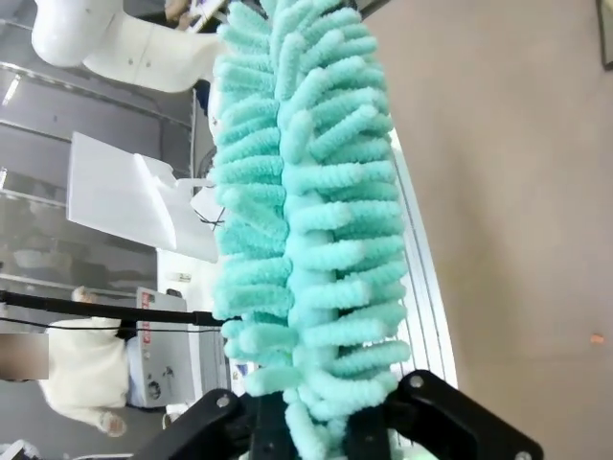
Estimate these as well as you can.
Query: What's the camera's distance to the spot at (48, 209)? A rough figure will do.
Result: Approximately 2.22 m.
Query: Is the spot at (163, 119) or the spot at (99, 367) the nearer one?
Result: It's the spot at (99, 367).
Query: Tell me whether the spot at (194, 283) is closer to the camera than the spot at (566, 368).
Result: no
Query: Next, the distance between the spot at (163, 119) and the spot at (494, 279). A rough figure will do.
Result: It's about 3.68 m.
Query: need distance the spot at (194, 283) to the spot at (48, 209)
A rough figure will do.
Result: 2.13 m or so.
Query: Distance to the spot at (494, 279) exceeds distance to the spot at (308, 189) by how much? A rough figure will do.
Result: My estimate is 0.31 m.
